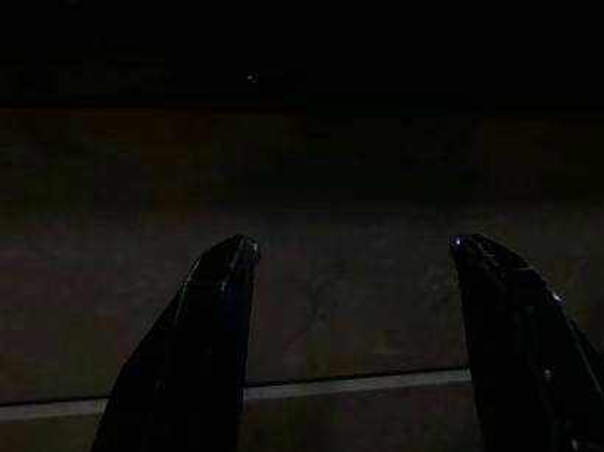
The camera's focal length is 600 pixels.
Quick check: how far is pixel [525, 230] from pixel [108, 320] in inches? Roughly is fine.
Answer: ~6 inches
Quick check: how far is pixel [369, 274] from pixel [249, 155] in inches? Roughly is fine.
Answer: ~3 inches
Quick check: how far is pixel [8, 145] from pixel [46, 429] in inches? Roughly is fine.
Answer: ~7 inches
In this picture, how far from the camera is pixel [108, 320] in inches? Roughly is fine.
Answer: ~8 inches
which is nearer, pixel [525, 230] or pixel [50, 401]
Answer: Pixel [525, 230]
